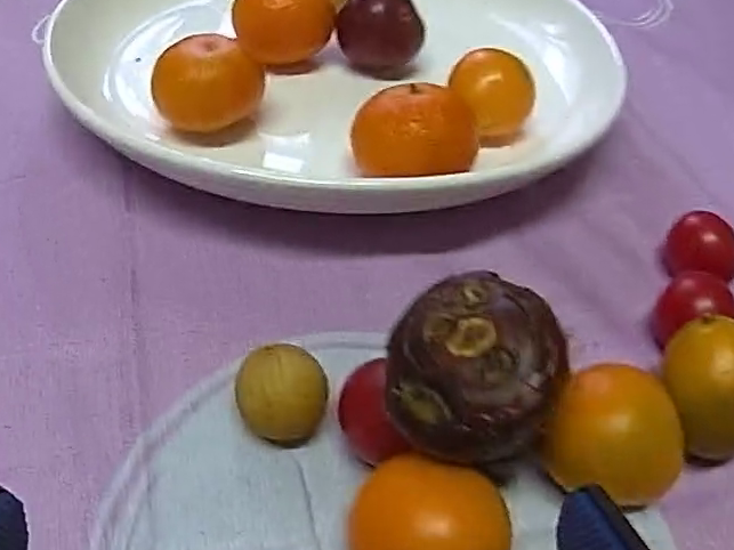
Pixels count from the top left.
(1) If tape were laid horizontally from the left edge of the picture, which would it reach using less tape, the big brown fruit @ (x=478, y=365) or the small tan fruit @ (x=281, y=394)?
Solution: the small tan fruit
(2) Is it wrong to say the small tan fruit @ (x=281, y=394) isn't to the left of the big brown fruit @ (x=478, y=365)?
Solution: yes
